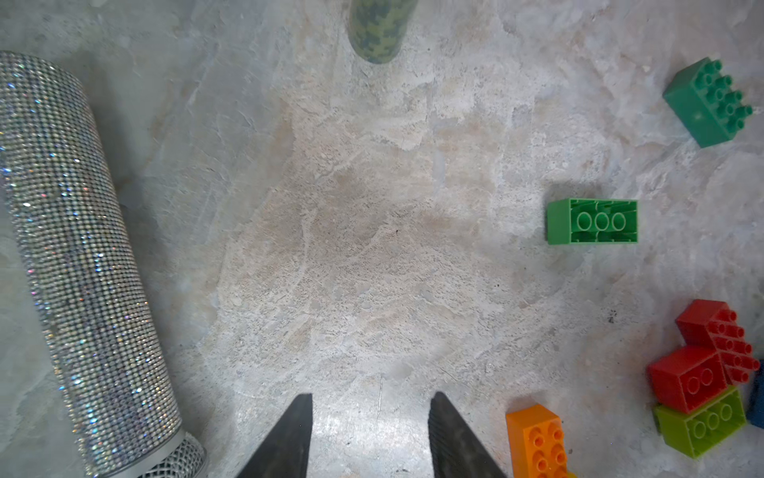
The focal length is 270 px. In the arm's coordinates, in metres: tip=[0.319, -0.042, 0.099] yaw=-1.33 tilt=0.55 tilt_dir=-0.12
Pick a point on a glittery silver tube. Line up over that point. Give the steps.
Glittery silver tube: at (73, 248)
Spot straight below the gripper: (344, 336)
Gap right in the picture ~ -0.129 m
Gap up in the picture ~ 0.053 m
Picture right, in the arm's axes = (cos(yaw), sin(yaw)) = (cos(-1.33), sin(-1.33)) = (0.238, -0.971)
Picture up, in the arm's axes = (-sin(yaw), cos(yaw)) = (0.971, 0.238)
Move = gap right * picture right + gap up * picture up = -0.129 * (0.238, -0.971) + 0.053 * (0.971, 0.238) = (0.021, 0.138) m
New position = tip + move = (0.319, -0.042) + (0.021, 0.138) = (0.340, 0.096) m
Distance to move = sqrt(0.021**2 + 0.138**2) = 0.140 m
Already lined up (within 0.02 m)? 0.140 >= 0.02, so no
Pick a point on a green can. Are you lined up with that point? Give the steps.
Green can: at (378, 28)
Spot straight below the gripper: (344, 336)
Gap right in the picture ~ 0.017 m
Gap up in the picture ~ 0.177 m
Picture right, in the arm's axes = (cos(yaw), sin(yaw)) = (cos(-1.33), sin(-1.33)) = (0.238, -0.971)
Picture up, in the arm's axes = (-sin(yaw), cos(yaw)) = (0.971, 0.238)
Move = gap right * picture right + gap up * picture up = 0.017 * (0.238, -0.971) + 0.177 * (0.971, 0.238) = (0.176, 0.026) m
New position = tip + move = (0.319, -0.042) + (0.176, 0.026) = (0.495, -0.016) m
Distance to move = sqrt(0.176**2 + 0.026**2) = 0.178 m
Lined up (within 0.02 m)? 0.178 >= 0.02, so no
